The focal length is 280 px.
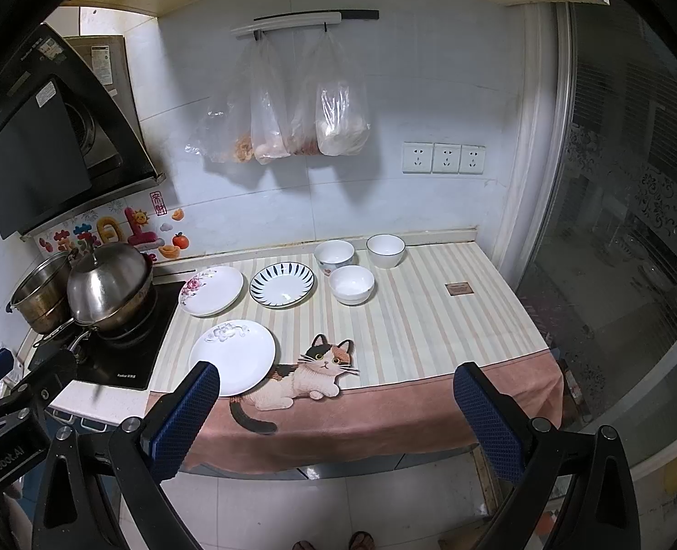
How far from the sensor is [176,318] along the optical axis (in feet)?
2.245

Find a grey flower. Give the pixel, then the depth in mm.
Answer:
(232,357), 586 mm

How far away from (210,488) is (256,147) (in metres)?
1.322

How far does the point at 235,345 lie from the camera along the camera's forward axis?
0.608m

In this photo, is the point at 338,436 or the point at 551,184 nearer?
the point at 338,436

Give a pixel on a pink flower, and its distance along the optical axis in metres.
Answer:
(195, 283), 0.782 metres

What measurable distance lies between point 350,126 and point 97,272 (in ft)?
2.218

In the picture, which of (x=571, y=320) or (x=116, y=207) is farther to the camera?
(x=116, y=207)

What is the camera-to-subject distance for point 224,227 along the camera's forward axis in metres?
0.792

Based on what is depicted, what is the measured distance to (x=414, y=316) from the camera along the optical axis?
0.658m

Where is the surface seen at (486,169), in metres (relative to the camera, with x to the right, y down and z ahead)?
(0.452, -0.323, 0.734)

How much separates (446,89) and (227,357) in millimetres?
857

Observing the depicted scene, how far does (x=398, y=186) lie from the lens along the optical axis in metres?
0.762

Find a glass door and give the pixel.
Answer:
(635, 246)

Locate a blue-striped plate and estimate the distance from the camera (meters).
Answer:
[282, 285], 0.770 meters

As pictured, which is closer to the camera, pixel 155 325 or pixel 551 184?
pixel 551 184

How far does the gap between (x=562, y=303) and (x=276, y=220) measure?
880mm

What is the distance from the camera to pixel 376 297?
2.348 feet

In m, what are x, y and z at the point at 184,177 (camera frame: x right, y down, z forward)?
(-0.427, -0.275, 0.668)

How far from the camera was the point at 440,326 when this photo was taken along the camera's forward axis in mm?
627

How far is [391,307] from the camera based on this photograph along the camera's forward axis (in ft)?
2.247
